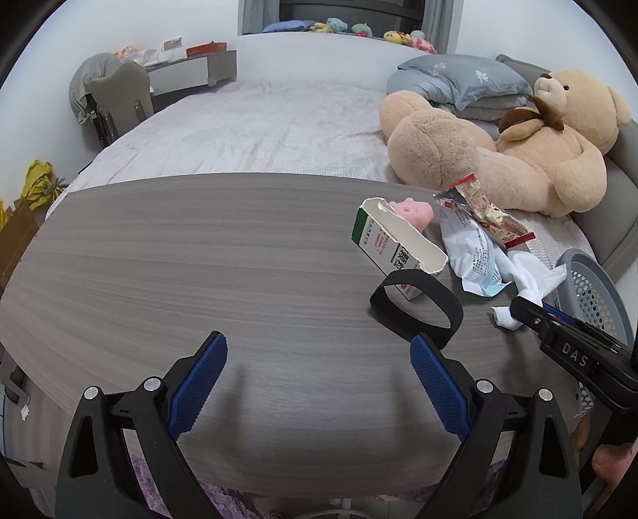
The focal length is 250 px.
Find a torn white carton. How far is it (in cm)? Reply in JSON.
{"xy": [384, 235], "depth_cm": 17.9}
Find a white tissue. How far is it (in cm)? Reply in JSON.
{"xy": [521, 267], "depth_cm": 18.3}
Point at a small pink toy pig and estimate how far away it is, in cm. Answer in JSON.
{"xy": [419, 213], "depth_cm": 20.9}
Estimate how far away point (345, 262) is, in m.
0.20
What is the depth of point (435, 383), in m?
0.08
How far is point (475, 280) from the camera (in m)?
0.17
